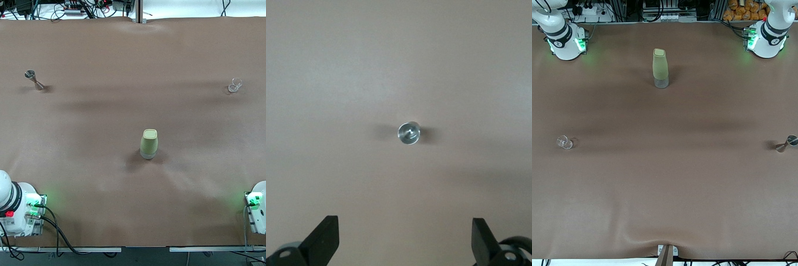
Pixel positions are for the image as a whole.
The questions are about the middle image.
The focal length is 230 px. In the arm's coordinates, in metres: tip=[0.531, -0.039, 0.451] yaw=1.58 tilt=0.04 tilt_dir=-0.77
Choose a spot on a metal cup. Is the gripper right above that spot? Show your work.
Metal cup: pixel (408, 131)
Where the gripper would land: (420, 146)
Offset right in the picture ≈ -0.024 m
Offset up in the picture ≈ 0.048 m
Picture right, in the arm's axes = (cos(yaw), sin(yaw)) = (cos(1.58), sin(1.58)) = (-0.009, 1.000)
Picture up, in the arm's axes = (-sin(yaw), cos(yaw)) = (-1.000, -0.009)
Move = offset right × picture right + offset up × picture up = -0.024 × (-0.009, 1.000) + 0.048 × (-1.000, -0.009) = (-0.048, -0.024) m
Target = tip + move = (0.531, -0.039) + (-0.048, -0.024) = (0.483, -0.063) m
Length of the move = √((-0.048)² + (-0.024)²) = 0.054 m
Lined up (within 0.02 m)? 0.054 ≥ 0.02, so no
